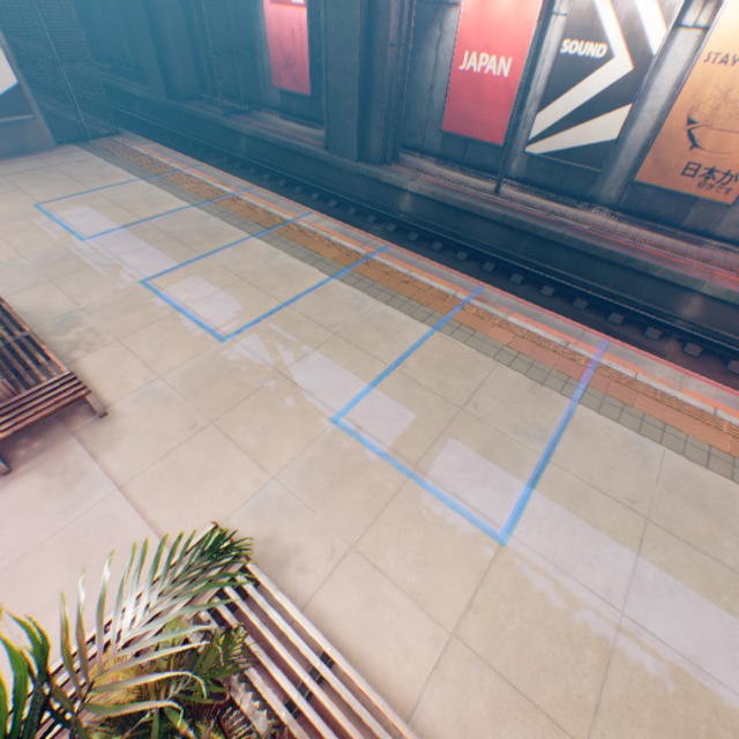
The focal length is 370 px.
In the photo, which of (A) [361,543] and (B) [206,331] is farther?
(B) [206,331]

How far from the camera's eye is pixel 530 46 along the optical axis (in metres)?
11.5

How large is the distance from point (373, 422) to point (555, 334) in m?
4.84

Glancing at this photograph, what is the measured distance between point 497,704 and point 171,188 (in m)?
15.2

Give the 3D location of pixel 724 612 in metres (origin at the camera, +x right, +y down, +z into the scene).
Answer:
(4.35, 2.98, 4.53)

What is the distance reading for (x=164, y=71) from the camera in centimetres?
2012

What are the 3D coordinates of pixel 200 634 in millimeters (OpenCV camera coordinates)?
(-1536, 2407, 3355)

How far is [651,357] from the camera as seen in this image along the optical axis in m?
7.86

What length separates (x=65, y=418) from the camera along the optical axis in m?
5.92

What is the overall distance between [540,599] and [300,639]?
2915 mm

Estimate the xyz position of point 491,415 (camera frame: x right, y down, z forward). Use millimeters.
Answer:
(2133, 798, 6469)

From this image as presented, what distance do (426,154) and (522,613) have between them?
16889 millimetres

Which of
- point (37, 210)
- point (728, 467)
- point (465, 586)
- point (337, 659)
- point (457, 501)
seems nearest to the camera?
point (337, 659)

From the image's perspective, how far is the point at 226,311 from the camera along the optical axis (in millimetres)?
8047

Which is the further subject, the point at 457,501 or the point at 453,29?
the point at 453,29

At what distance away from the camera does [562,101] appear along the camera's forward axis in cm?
1168

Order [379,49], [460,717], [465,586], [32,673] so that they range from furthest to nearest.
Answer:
[379,49]
[465,586]
[460,717]
[32,673]

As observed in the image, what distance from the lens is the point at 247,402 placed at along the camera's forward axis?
636 cm

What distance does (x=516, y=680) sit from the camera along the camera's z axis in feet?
13.0

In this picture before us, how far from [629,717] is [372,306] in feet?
24.1

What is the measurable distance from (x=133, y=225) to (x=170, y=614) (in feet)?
37.4

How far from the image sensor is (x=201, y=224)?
10.8 meters

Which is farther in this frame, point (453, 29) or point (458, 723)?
point (453, 29)
